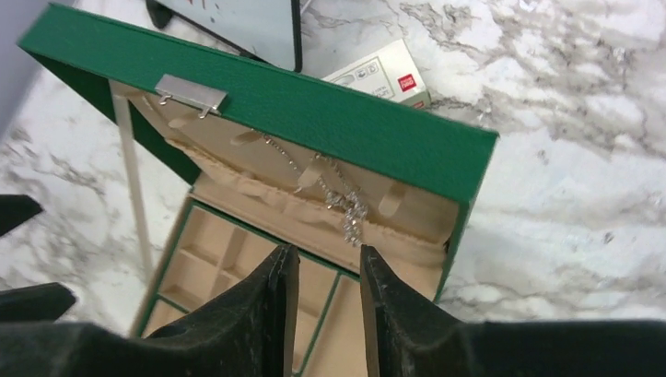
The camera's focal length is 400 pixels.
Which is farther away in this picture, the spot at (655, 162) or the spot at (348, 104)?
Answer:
The spot at (655, 162)
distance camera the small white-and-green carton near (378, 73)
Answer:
Approximately 343 mm
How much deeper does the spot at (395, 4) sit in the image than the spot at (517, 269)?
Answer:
Approximately 73 mm
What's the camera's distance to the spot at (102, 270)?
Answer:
Approximately 438 mm
